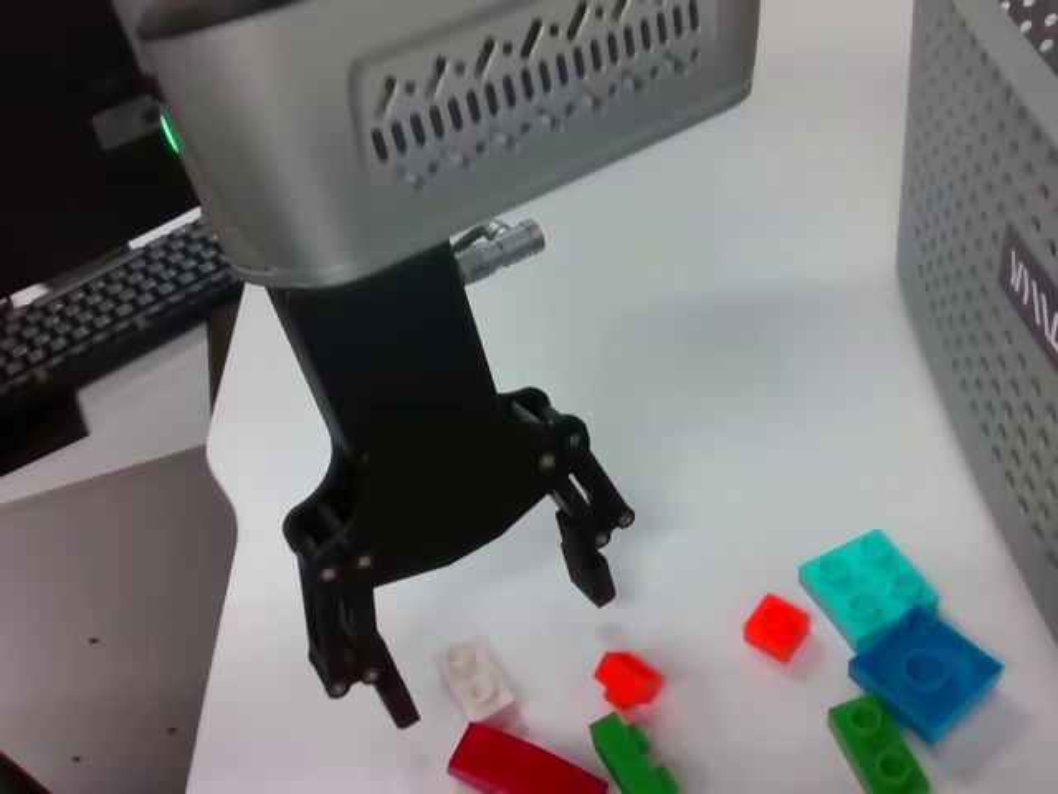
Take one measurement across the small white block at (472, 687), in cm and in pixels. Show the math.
Actual size ≈ 1.6 cm
Edges: (455, 699), (496, 673)
Apparent size = √((496 - 455)² + (699 - 673)²) = 49 px
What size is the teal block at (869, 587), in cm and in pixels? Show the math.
Actual size ≈ 3.1 cm
Edges: (823, 612), (909, 566)
Apparent size = √((909 - 823)² + (612 - 566)²) = 98 px
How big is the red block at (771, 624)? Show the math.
Actual size ≈ 1.6 cm
Edges: (753, 614), (800, 641)
Apparent size = √((800 - 753)² + (641 - 614)²) = 54 px
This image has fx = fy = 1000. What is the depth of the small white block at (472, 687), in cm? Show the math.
Distance = focal length × actual size / apparent size = 1000 × 1.6 / 49 = 32.7 cm
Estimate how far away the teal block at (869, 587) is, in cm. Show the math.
Distance = focal length × actual size / apparent size = 1000 × 3.1 / 98 = 31.6 cm
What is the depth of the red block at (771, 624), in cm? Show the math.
Distance = focal length × actual size / apparent size = 1000 × 1.6 / 54 = 29.6 cm
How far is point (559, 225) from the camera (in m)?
0.507
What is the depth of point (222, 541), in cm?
79.1
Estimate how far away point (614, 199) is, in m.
0.514
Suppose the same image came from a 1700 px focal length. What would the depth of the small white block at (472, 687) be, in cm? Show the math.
Distance = focal length × actual size / apparent size = 1700 × 1.6 / 49 = 55.5 cm
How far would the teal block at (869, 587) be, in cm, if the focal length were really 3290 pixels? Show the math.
Distance = focal length × actual size / apparent size = 3290 × 3.1 / 98 = 104.1 cm
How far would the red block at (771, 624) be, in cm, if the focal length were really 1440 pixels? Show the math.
Distance = focal length × actual size / apparent size = 1440 × 1.6 / 54 = 42.7 cm
